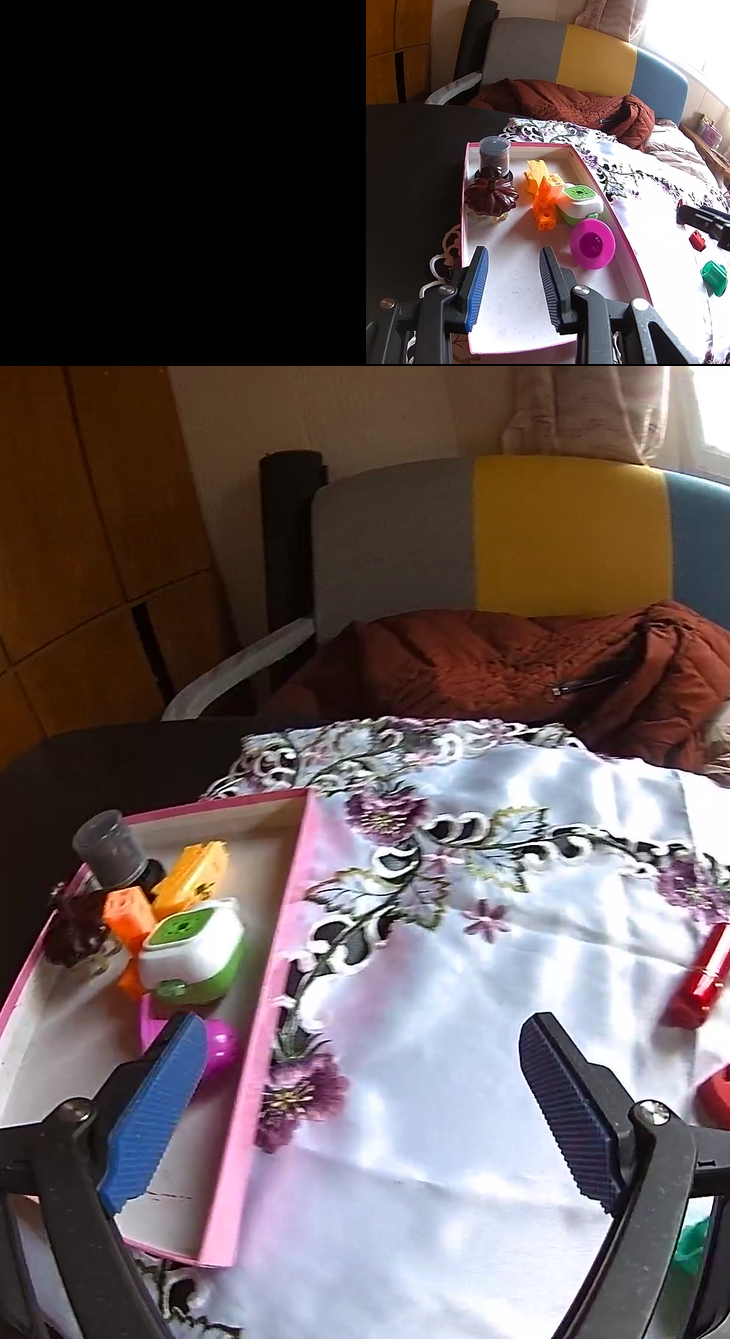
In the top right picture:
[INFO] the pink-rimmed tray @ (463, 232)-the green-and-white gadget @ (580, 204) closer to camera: pink-rimmed tray
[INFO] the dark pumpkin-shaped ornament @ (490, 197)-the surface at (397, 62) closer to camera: dark pumpkin-shaped ornament @ (490, 197)
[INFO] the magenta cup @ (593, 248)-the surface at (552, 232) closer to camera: magenta cup @ (593, 248)
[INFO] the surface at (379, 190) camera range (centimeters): 23.0
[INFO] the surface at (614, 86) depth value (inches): 35.6
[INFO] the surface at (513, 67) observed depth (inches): 34.9
